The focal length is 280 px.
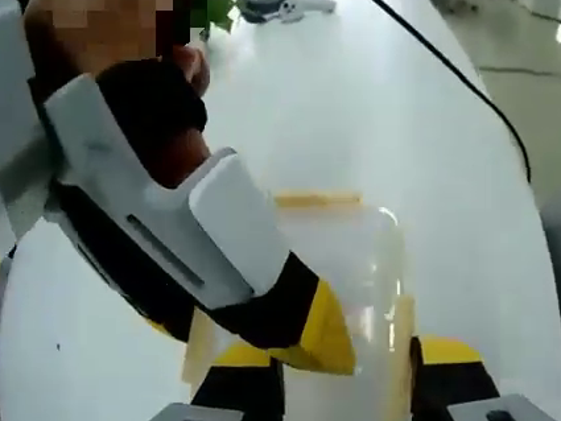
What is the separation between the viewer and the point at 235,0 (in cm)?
48.2

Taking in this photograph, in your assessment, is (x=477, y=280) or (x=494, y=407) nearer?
(x=494, y=407)

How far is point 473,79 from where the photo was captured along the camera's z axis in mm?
267

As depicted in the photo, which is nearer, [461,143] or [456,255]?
[456,255]

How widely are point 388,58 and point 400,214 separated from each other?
266 millimetres

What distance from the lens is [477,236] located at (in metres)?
0.179

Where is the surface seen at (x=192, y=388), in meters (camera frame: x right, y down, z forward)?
(-0.084, 0.149, 0.197)

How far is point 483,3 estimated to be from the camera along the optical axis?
1829 mm

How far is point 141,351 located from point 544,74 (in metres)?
2.365

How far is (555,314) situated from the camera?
119mm

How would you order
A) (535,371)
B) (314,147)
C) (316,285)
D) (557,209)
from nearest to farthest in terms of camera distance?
(316,285), (535,371), (557,209), (314,147)

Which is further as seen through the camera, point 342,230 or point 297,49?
point 297,49

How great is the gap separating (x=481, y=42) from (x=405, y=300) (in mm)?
2340

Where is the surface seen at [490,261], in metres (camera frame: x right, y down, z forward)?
(0.155, 0.040, 0.164)

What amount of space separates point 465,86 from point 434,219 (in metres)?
0.203

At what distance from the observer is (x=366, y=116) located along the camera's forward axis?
0.291 m

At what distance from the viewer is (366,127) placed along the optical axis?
0.282m

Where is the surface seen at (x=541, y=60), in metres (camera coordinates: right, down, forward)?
(1.872, -1.182, 1.163)

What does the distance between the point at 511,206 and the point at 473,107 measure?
13.6 cm

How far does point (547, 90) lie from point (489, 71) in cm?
43.1

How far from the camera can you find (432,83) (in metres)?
0.286

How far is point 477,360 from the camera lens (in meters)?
0.067

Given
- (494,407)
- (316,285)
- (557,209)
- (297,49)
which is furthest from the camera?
(297,49)
